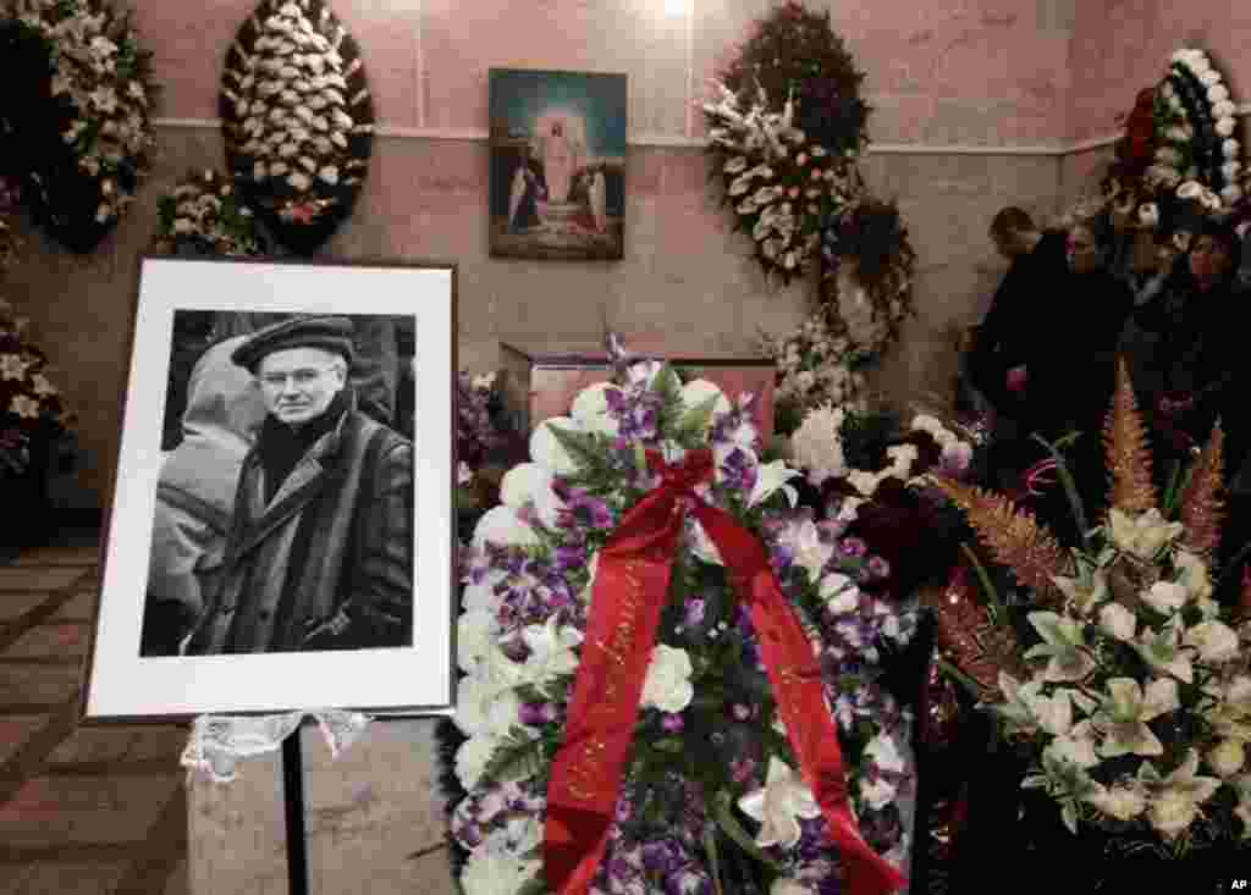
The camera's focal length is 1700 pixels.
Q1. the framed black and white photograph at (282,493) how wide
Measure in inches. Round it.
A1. The framed black and white photograph at (282,493) is approximately 19 in in width.

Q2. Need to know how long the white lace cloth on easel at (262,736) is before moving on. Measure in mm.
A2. The longest visible dimension of the white lace cloth on easel at (262,736) is 259 mm.

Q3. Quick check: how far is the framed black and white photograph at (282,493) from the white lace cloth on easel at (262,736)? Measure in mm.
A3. From the framed black and white photograph at (282,493) to the white lace cloth on easel at (262,736) it is 337 mm.

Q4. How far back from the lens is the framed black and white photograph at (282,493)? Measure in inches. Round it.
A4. The framed black and white photograph at (282,493) sits 94 in from the camera.

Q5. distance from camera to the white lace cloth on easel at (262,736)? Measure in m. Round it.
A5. The distance from the camera to the white lace cloth on easel at (262,736) is 2.33 m.

